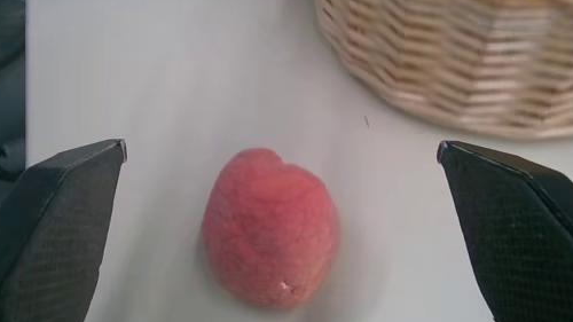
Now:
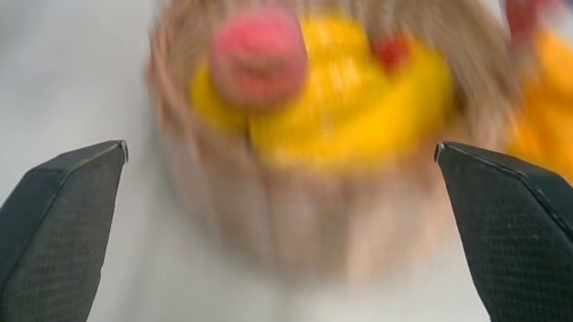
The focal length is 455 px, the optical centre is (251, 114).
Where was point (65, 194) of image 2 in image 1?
on the gripper
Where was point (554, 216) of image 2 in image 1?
on the gripper
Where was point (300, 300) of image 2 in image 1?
hidden
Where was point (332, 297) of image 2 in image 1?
hidden
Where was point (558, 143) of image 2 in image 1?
out of view
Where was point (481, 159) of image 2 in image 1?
on the gripper
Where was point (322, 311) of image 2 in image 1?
hidden
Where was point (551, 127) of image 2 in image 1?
out of view
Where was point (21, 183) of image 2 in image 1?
on the gripper
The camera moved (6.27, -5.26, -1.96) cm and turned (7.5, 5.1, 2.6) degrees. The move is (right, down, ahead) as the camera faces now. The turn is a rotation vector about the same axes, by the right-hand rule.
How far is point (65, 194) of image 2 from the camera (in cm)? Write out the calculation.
Same point in image 1: it moves with the camera, so can't triangulate
Estimated depth ≈ 7.1 cm
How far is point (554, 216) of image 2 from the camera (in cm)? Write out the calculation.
Same point in image 1: it moves with the camera, so can't triangulate
Estimated depth ≈ 6.5 cm
